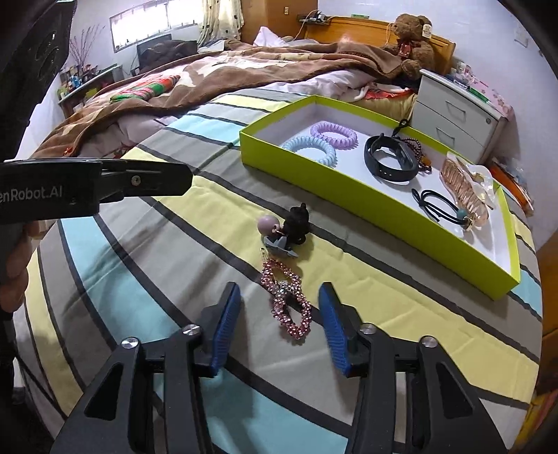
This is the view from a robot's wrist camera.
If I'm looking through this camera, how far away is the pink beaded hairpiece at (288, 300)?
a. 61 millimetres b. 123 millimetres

b

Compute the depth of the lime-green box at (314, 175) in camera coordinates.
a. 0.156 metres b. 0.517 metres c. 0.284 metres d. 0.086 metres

a

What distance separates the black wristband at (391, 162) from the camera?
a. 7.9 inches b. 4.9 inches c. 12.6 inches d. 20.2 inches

a

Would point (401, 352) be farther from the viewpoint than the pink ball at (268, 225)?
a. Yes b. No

b

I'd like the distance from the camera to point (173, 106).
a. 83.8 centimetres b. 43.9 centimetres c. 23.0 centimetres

b

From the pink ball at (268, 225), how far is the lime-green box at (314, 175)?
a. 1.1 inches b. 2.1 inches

b

